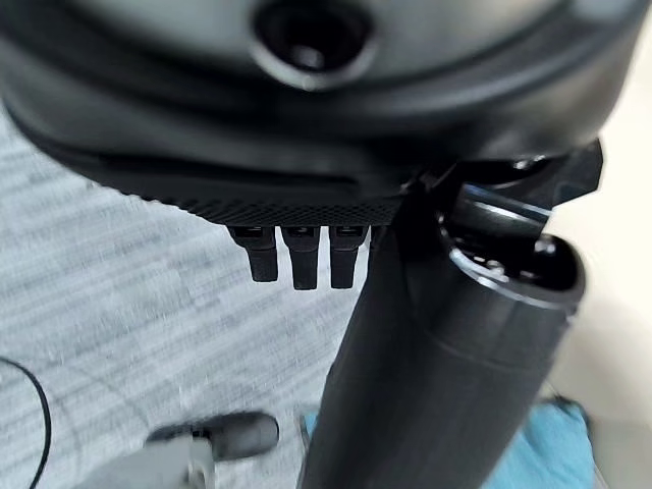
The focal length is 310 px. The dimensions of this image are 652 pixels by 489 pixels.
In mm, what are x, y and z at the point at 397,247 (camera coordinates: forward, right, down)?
(73, 14, -2)

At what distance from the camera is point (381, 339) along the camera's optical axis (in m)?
0.077

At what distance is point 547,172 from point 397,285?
1.54 inches

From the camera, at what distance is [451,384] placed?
0.219ft

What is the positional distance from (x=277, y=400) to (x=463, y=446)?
22.34 inches

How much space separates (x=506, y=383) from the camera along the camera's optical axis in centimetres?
6.4

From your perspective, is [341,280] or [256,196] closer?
[256,196]

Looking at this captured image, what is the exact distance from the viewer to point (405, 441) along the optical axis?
2.88 inches

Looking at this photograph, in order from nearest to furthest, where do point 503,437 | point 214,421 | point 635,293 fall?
1. point 503,437
2. point 635,293
3. point 214,421

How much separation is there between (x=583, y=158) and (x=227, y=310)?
23.46 inches

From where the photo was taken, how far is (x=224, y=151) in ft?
0.193

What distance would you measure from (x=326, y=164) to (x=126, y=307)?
2.071 ft

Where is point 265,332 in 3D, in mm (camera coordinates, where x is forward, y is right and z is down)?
(591, -144, 146)

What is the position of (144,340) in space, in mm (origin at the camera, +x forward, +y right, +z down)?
(547, -347, 149)

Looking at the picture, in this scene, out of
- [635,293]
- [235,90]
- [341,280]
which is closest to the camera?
[235,90]

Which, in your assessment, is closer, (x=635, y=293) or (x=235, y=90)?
(x=235, y=90)

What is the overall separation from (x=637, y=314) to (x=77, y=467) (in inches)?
32.21

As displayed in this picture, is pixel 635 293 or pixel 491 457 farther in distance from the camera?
pixel 635 293

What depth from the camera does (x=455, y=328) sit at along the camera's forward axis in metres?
0.063

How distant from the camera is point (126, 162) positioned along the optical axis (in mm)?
61

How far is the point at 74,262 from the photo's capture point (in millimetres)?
554

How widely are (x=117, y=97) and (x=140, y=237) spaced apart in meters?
0.635

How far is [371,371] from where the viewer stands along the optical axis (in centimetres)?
7.9
